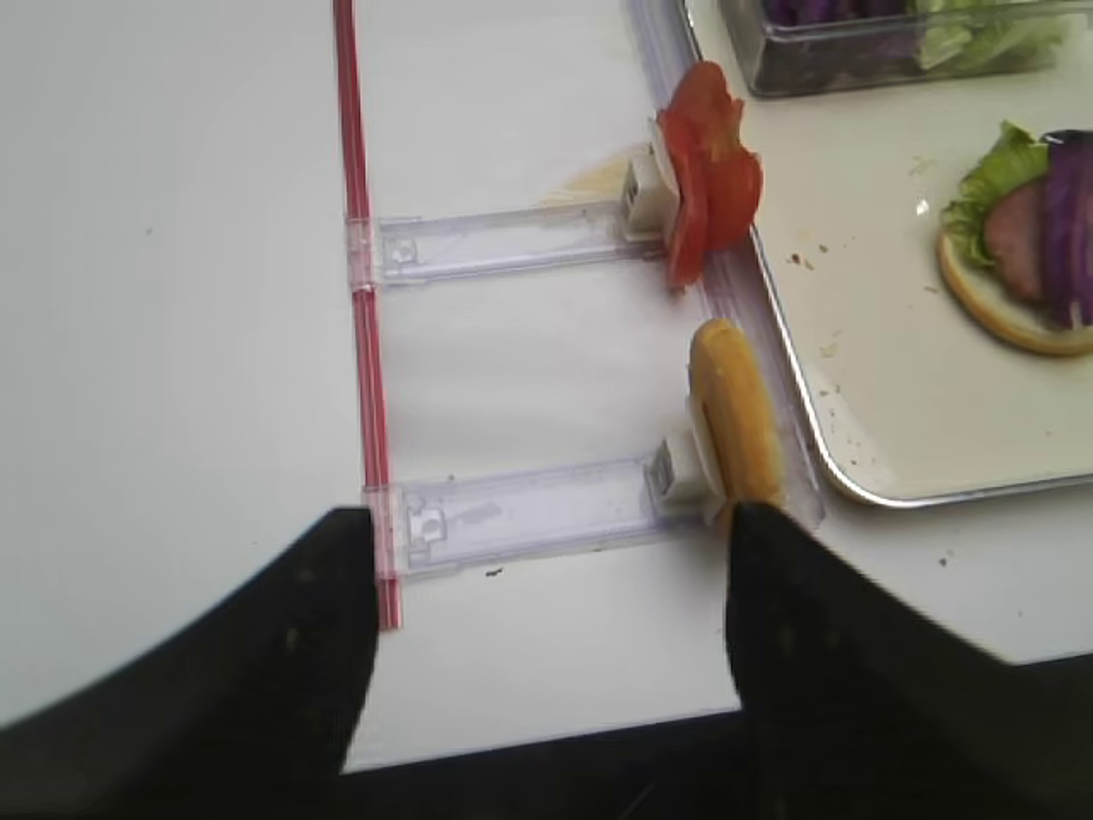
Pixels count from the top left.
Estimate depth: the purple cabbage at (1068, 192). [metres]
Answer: ~0.373 m
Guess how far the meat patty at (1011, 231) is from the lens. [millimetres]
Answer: ~383 mm
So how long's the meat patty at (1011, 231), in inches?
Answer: ~1.9 in
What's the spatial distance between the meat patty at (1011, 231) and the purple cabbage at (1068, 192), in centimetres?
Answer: ~2.7 cm
